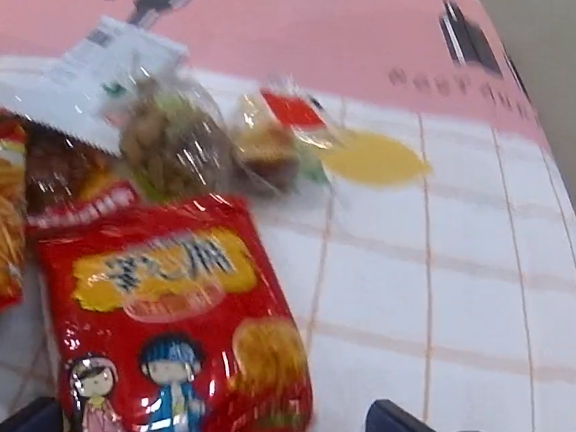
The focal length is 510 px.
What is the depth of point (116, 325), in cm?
13.9
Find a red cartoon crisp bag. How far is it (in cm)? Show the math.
Location: (176, 339)
Edge pixels: (60, 375), (298, 332)
Apparent size = √((298 - 60)² + (375 - 332)²) = 242 px
Actual size ≈ 6.7 cm
Depth = focal length · actual size / apparent size = 510 · 6.7 / 242 = 14.1 cm
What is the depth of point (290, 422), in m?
0.135
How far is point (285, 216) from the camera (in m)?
0.221
